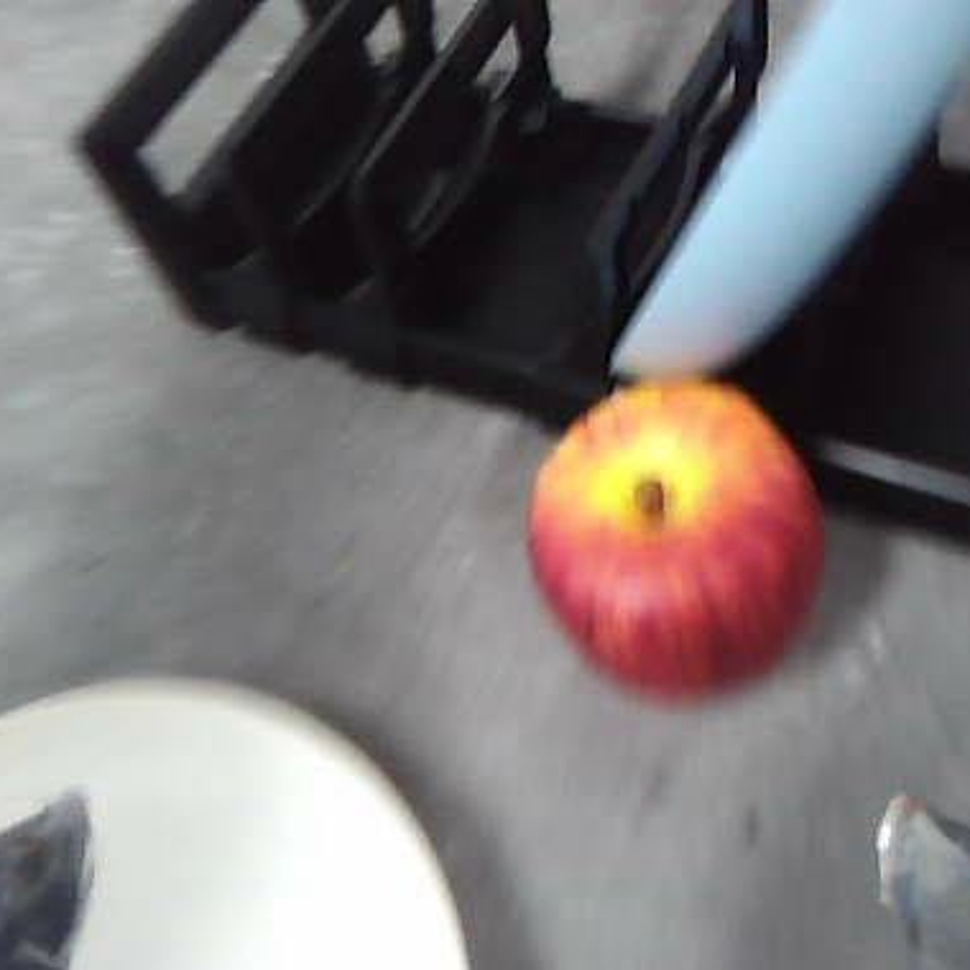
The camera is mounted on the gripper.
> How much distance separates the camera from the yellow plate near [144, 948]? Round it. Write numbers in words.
Twelve inches.
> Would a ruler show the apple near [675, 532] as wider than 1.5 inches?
Yep.
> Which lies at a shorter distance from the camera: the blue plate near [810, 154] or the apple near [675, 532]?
The blue plate.
